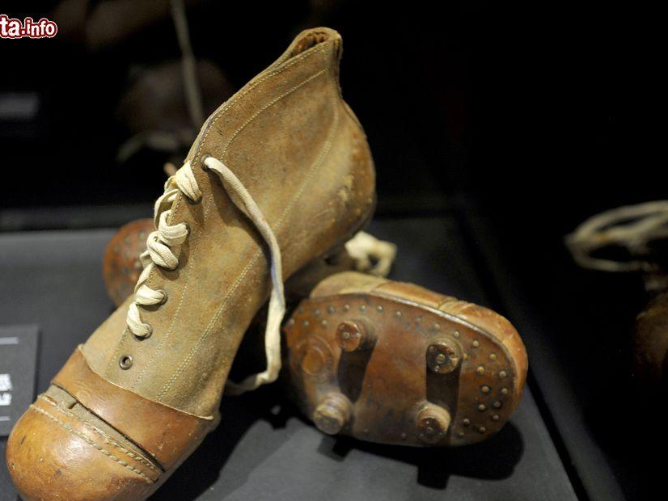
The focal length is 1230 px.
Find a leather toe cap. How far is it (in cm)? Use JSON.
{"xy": [75, 467], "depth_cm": 68.5}
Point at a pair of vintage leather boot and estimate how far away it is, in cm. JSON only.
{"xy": [217, 291], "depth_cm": 73.0}
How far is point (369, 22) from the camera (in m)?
0.92
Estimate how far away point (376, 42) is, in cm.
93.6
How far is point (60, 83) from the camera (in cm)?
91.0
